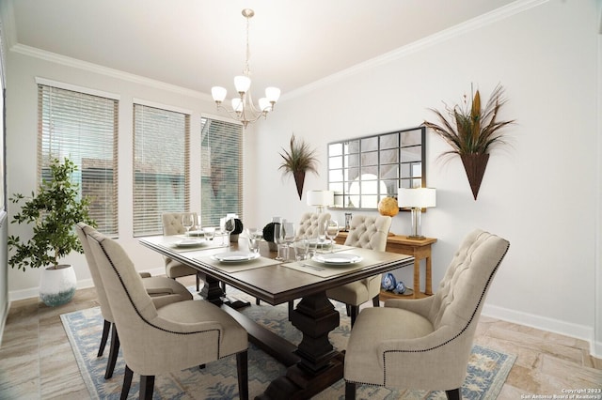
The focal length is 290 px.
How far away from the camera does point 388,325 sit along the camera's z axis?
148 cm

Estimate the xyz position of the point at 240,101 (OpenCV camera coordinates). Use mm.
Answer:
(-618, -1001, 2963)

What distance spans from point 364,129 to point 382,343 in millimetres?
3134

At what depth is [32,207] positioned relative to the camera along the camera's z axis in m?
3.01

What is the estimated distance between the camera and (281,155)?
199 inches

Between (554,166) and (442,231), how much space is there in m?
1.13

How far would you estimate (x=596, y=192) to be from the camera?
2.18m

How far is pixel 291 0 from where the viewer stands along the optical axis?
102 inches

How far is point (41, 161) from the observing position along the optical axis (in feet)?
11.6

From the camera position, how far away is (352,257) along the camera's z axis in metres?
1.76

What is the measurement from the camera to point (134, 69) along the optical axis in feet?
13.0

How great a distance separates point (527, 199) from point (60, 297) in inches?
188

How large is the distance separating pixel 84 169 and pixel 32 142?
58 cm

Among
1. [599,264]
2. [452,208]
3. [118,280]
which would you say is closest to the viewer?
[118,280]

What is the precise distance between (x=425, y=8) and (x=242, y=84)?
186 centimetres

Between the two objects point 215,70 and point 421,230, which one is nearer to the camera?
point 421,230

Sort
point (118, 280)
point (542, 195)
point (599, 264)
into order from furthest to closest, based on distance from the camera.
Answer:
point (542, 195) → point (599, 264) → point (118, 280)

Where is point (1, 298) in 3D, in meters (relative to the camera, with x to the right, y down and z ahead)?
(-2.63, 0.86, 2.55)

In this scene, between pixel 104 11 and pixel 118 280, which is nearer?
pixel 118 280

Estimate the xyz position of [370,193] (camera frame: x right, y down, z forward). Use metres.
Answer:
(0.90, -0.08, 3.79)

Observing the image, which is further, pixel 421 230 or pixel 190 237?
pixel 421 230

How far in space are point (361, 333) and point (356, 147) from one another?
9.55 feet

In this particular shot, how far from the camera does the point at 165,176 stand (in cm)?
457
